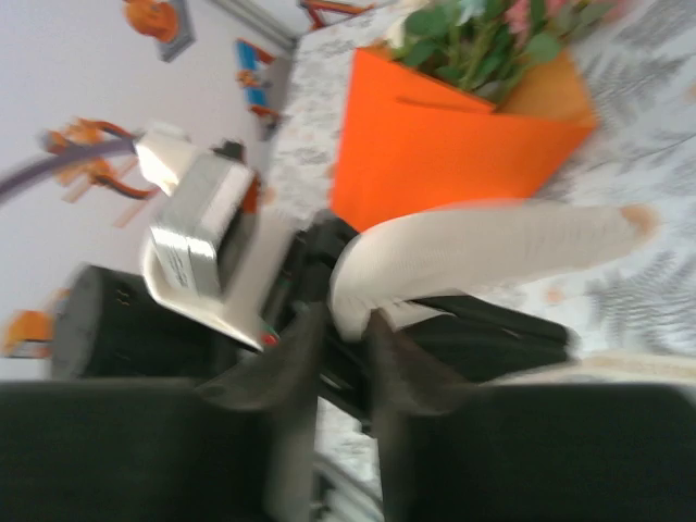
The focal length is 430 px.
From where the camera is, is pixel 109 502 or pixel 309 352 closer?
pixel 109 502

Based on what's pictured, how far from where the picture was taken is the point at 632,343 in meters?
0.384

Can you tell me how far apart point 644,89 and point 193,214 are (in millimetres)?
461

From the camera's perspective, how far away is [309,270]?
182mm

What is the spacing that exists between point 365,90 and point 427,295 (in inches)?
18.36

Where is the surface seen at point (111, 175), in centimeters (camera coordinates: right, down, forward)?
(-40.7, -14.3, 72.4)

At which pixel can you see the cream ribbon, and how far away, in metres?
[479,245], 0.170 metres

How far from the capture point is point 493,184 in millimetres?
462

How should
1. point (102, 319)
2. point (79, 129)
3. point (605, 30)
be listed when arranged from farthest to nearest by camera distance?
point (79, 129)
point (605, 30)
point (102, 319)

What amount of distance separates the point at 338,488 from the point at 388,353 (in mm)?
566

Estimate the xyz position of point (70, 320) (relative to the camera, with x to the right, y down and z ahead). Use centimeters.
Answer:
(-13.6, 3.0, 20.6)

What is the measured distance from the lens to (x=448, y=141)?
0.489m

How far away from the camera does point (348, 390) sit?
0.197 meters

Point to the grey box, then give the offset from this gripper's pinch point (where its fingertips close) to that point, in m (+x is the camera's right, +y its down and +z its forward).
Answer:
(209, 200), offset (-0.046, -0.039, -0.004)

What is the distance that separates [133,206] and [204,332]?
633 mm

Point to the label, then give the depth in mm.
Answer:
[176, 253], 153 mm

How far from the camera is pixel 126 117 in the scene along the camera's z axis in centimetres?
72.7

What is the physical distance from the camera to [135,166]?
0.748 metres

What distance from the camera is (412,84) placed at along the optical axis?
1.745 feet

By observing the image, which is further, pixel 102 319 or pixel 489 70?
pixel 489 70
